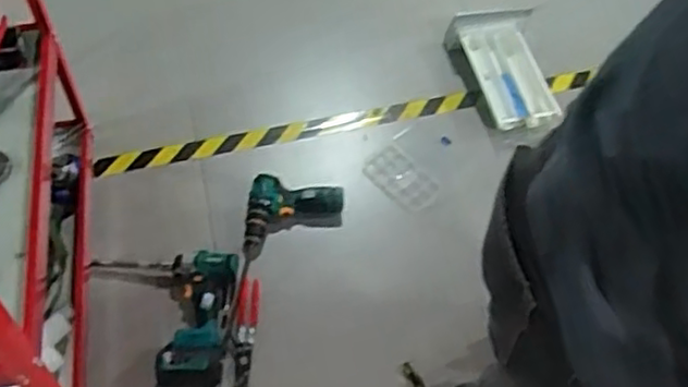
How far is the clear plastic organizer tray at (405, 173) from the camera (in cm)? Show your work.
Edge pixels: (373, 154), (429, 205)
Real span ≈ 16.7 cm
Span in pixels = sqrt((429 - 373)^2 + (205 - 154)^2) = 76 px
Focal length ≈ 710 px
Distance = focal length * real span / span in pixels = 710 * 16.7 / 76 = 156.0 cm
